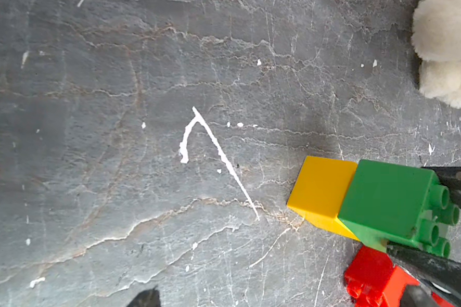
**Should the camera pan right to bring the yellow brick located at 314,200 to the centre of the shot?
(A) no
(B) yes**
(B) yes

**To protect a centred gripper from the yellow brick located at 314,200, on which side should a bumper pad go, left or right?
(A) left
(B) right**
(B) right

